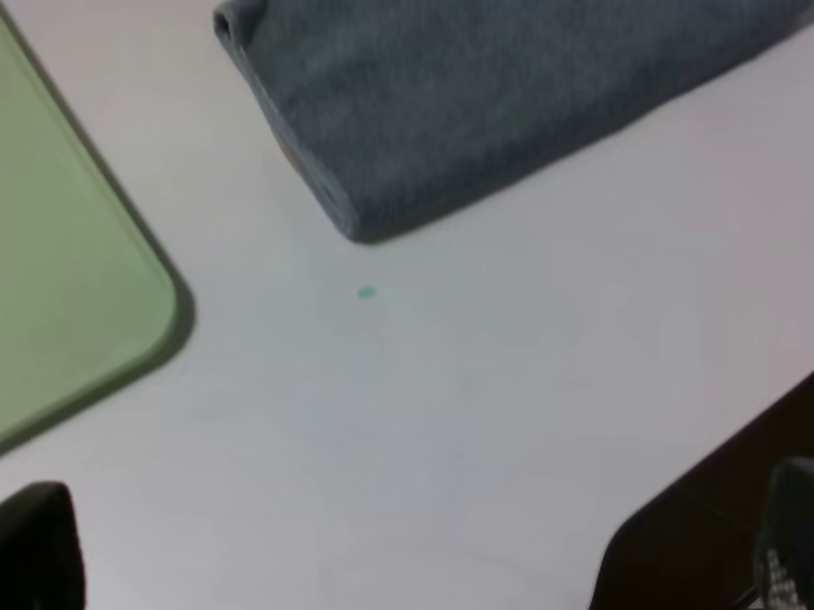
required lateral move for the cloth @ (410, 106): right
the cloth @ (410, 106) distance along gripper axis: 36.5 cm
